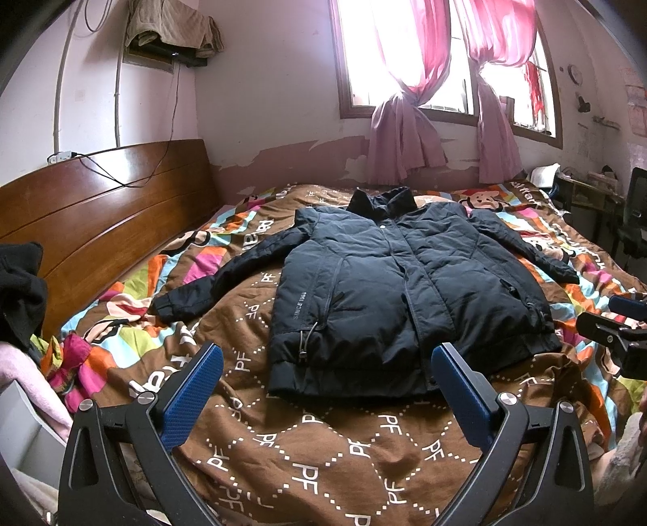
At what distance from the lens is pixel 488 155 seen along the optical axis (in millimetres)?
1156

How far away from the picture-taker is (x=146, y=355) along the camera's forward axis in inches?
13.87

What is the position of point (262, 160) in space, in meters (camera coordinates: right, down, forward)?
(-0.367, -0.671, 1.367)

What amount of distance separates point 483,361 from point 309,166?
1.357 metres

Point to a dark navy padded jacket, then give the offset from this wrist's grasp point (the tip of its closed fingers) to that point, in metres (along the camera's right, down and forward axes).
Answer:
(388, 283), offset (0.111, -0.015, 0.281)

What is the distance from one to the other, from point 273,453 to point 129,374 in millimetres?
289

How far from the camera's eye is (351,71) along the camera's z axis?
108.6 centimetres

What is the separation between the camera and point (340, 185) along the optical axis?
4.620ft

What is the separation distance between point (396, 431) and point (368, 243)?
0.425 meters

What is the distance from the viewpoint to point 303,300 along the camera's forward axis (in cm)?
36.9

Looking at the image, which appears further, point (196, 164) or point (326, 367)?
point (196, 164)

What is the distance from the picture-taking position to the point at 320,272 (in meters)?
0.426

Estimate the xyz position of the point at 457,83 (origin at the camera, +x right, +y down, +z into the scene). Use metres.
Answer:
(0.865, -1.203, 1.073)

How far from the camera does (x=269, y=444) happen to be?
0.699ft

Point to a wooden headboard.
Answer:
(101, 210)

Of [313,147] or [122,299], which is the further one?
[313,147]

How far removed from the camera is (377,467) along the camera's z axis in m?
0.197

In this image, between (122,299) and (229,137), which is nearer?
(122,299)

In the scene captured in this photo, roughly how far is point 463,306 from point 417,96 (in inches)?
53.75
